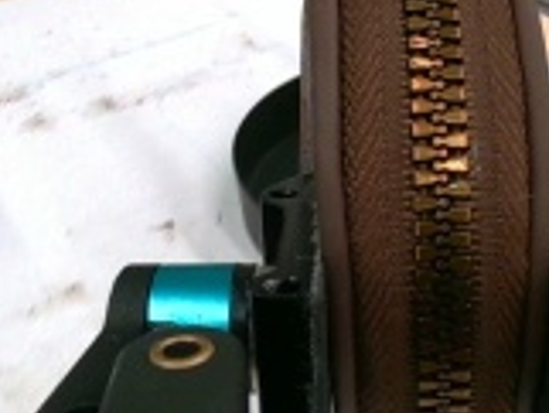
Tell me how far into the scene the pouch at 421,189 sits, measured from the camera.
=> Estimated at 86 mm.
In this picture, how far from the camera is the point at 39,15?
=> The point at 39,15 sits about 532 mm away.
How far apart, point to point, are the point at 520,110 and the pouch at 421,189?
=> 16 mm
